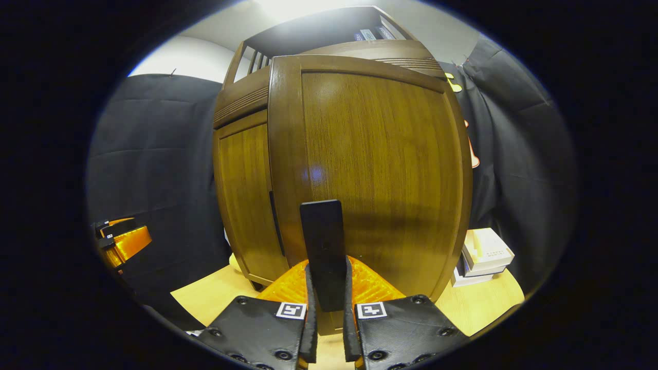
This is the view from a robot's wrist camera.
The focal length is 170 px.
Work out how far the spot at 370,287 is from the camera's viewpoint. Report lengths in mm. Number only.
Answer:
81
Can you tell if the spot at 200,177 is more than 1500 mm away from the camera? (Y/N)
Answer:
N
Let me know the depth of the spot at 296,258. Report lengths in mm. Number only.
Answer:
139
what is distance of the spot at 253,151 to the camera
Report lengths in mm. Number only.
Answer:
288
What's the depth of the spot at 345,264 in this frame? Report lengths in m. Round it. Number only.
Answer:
0.11
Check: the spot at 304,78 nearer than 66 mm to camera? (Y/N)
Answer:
N
